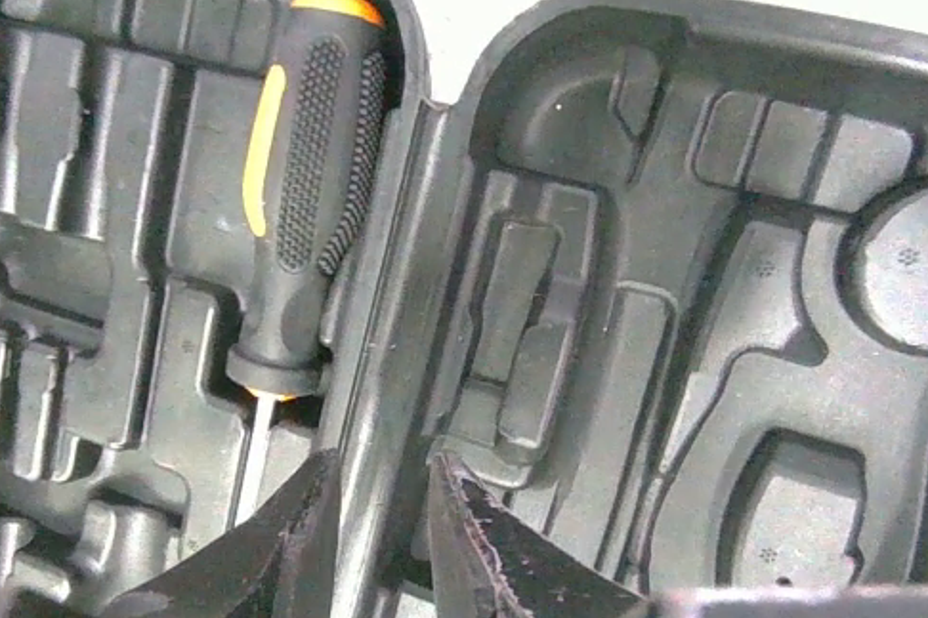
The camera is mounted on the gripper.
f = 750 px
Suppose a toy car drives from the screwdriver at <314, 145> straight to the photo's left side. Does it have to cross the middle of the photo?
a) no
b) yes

a) no

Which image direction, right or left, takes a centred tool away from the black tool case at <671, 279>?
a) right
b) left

b) left

